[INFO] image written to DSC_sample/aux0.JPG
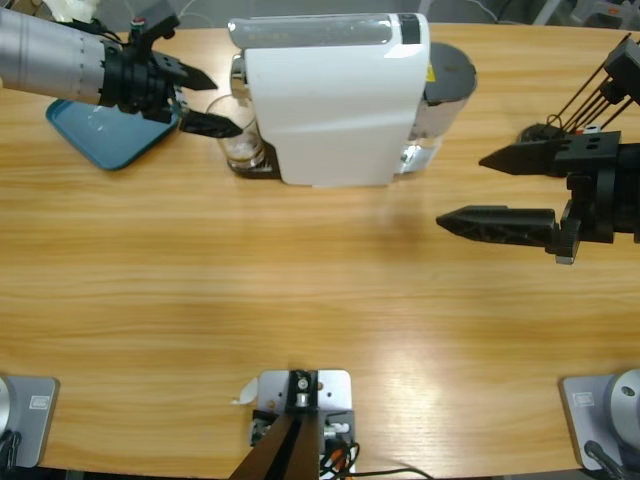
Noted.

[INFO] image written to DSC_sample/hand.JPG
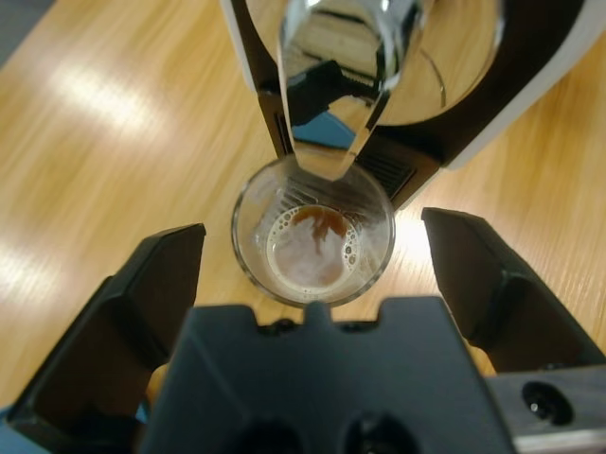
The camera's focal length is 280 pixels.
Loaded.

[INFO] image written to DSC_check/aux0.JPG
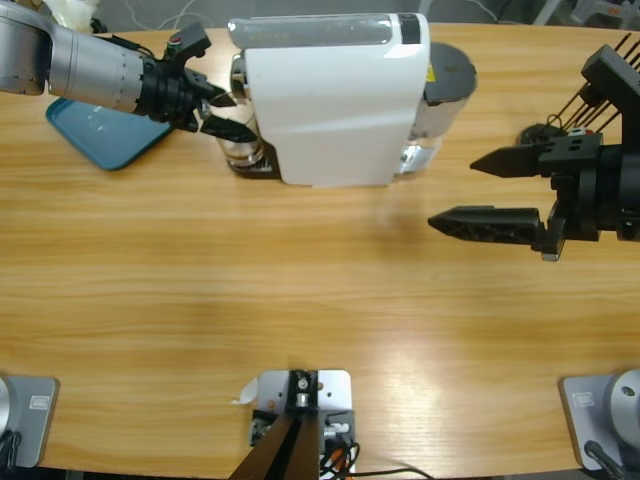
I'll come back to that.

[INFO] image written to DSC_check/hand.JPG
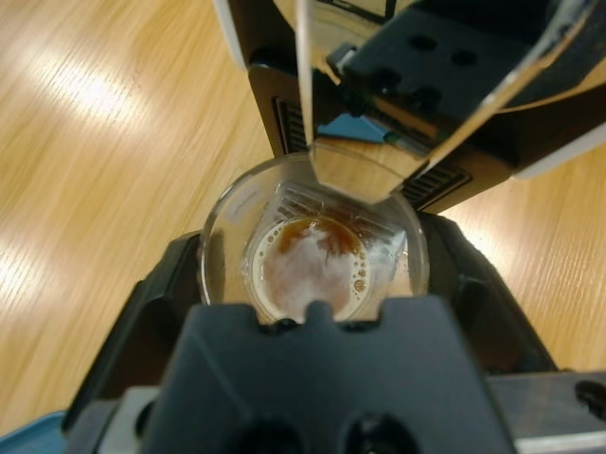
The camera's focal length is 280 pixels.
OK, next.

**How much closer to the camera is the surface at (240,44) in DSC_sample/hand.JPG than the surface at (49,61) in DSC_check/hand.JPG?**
11.1 cm.

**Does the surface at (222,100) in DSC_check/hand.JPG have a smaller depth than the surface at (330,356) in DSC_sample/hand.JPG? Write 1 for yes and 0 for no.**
0

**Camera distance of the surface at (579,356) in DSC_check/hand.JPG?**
18.6 cm.

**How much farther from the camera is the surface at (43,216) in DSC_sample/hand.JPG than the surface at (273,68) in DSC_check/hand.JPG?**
15.5 cm.

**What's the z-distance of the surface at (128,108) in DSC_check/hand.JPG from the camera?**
20.8 cm.

